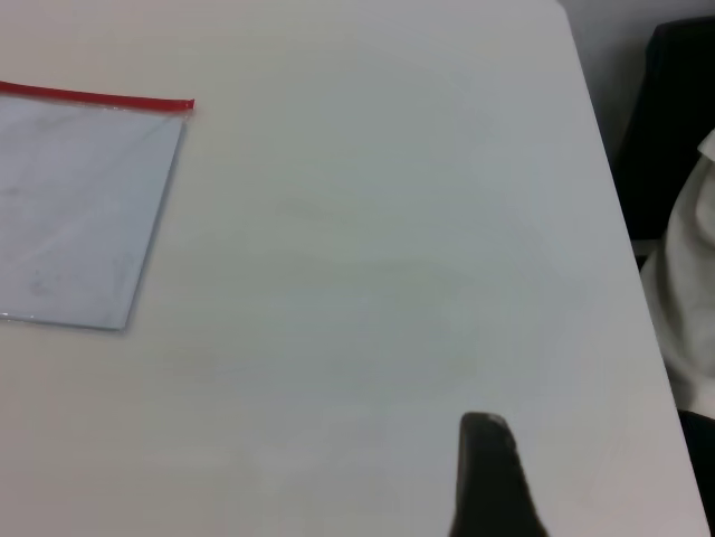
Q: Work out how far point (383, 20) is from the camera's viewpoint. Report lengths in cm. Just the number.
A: 71.9
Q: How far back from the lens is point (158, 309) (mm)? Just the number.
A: 522
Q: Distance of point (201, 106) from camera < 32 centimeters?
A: No.
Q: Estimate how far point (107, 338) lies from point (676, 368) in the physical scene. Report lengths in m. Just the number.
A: 0.639
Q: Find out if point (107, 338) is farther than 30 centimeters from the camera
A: Yes.
